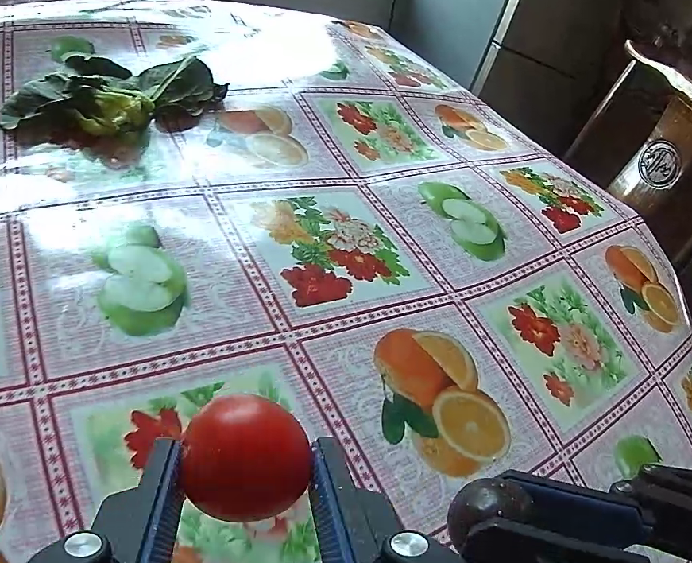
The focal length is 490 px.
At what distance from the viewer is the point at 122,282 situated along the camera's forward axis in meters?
0.235

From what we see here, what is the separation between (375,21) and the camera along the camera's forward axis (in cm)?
171.9

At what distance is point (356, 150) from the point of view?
41.1 centimetres

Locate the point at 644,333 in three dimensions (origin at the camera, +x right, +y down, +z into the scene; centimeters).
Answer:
(24.3, 3.4, 33.9)

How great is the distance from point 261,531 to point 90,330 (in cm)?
12.3

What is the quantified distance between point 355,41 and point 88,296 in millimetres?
481

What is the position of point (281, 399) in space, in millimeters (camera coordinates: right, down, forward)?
(-29, 54, 220)

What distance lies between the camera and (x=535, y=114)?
61.13 inches

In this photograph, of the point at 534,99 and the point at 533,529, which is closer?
the point at 533,529

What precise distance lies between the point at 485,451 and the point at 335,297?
11.9cm

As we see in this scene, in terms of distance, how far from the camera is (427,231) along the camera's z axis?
0.361 m

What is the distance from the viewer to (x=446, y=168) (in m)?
0.428

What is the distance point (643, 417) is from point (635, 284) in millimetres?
126

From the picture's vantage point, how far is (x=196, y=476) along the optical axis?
100 millimetres

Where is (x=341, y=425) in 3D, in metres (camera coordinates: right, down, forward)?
(-0.001, 0.066, 0.221)

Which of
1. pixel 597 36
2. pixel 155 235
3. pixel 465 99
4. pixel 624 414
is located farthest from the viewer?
pixel 597 36

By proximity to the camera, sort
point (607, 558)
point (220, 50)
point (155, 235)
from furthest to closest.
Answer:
point (220, 50)
point (155, 235)
point (607, 558)

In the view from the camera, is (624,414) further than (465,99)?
No

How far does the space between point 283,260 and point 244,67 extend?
250mm

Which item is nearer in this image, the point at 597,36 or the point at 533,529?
the point at 533,529

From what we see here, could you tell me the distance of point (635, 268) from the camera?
385 millimetres

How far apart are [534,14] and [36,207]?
4.990 ft

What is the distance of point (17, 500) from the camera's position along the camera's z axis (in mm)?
140
